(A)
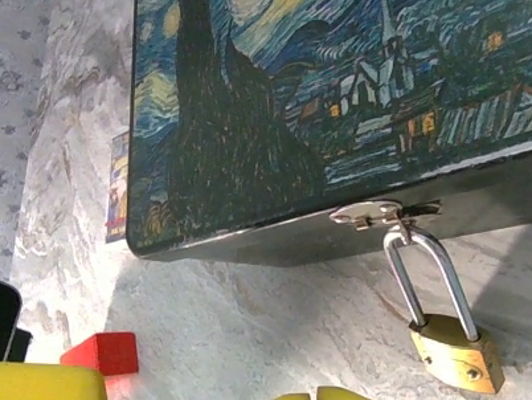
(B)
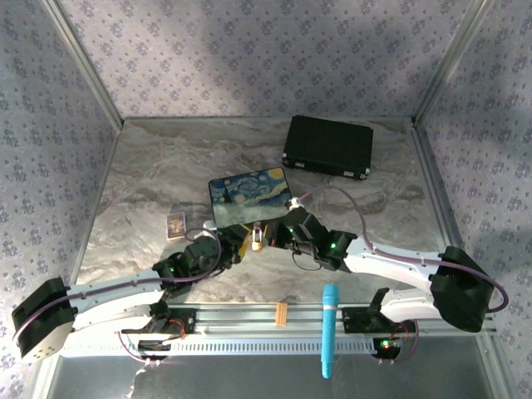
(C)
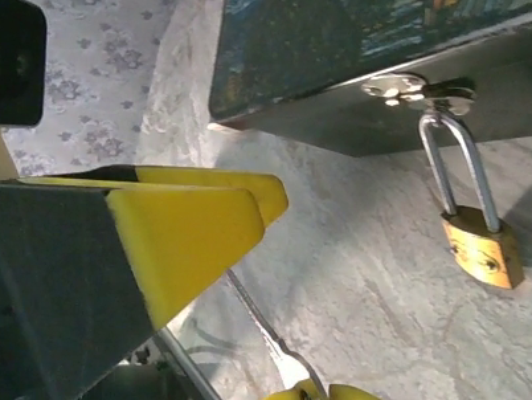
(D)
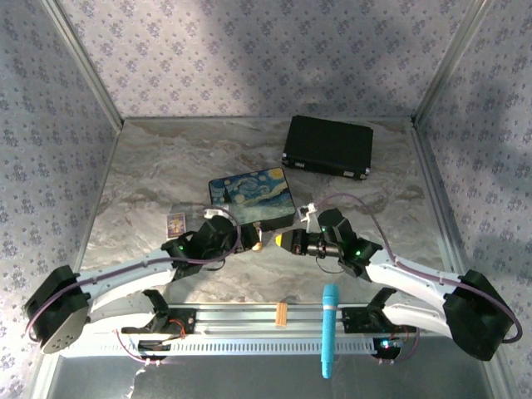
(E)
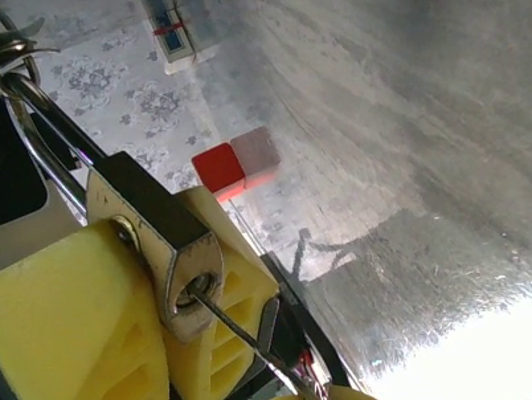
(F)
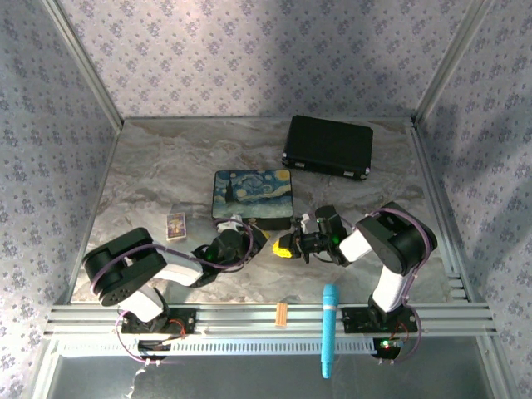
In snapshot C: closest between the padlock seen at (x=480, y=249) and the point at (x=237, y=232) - the point at (x=237, y=232)
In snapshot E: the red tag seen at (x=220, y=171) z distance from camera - 0.379 m
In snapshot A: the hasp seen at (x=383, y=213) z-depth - 0.144 m
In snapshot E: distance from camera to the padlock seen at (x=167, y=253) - 0.085 m
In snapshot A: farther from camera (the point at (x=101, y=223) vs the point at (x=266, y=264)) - the point at (x=101, y=223)
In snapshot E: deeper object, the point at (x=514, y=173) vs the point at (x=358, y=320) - the point at (x=358, y=320)
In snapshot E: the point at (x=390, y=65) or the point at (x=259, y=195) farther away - the point at (x=259, y=195)
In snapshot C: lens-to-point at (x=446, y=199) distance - 0.191 m
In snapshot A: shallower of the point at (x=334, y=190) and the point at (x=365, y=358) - the point at (x=334, y=190)
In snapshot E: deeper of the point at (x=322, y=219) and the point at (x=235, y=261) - the point at (x=322, y=219)
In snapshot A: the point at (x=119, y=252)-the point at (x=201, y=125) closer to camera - the point at (x=201, y=125)
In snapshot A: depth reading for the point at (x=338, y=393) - 0.086 m
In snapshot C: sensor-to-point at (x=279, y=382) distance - 0.312 m
